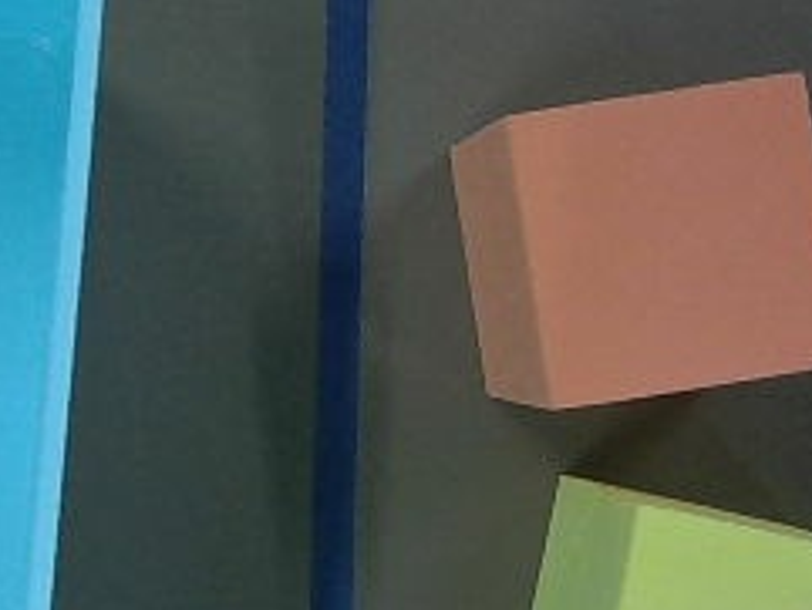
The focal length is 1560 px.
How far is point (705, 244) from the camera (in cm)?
31.9
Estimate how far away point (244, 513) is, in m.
0.371
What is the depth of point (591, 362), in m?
0.317
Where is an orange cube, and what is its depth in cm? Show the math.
Pixel: (648, 237)
Opposite edges: (625, 100), (671, 389)
Span in pixels = √((671 − 625)² + (389 − 100)²) = 293 px
True span ≈ 6.0 cm
Depth = focal length × true span / span in pixels = 1560 × 6.0 / 293 = 31.9 cm
